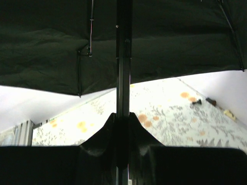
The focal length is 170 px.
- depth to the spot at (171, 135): 55 cm
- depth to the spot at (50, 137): 71 cm
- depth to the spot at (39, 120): 88 cm
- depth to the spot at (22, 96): 78 cm
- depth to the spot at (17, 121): 84 cm
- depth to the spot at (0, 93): 73 cm
